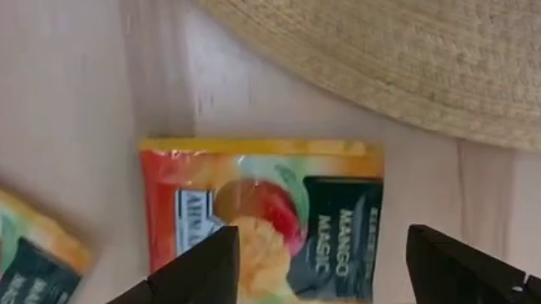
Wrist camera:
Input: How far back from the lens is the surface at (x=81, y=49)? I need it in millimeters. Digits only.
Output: 128
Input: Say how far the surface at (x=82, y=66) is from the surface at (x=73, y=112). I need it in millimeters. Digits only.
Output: 15
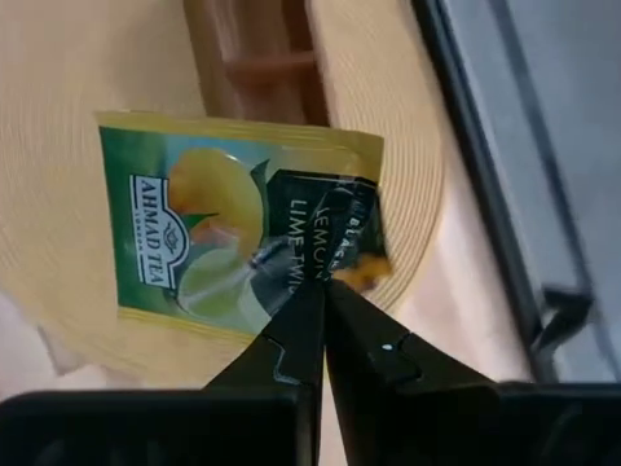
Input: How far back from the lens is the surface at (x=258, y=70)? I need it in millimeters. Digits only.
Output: 282
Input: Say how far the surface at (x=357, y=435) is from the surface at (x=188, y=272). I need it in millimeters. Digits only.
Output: 73
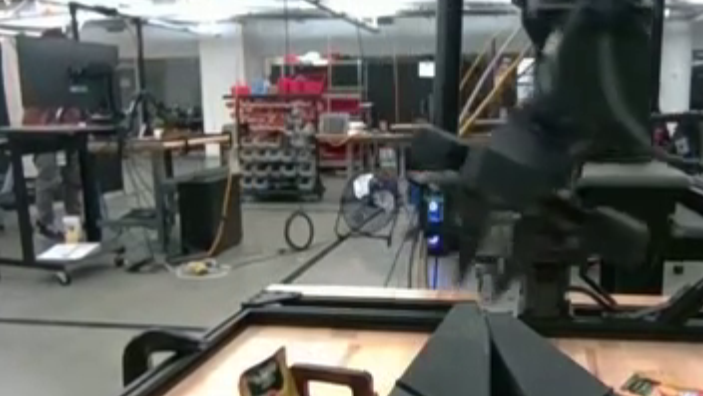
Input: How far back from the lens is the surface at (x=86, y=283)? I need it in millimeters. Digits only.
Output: 3607
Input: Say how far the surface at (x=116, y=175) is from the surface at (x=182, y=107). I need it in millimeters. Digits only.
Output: 868
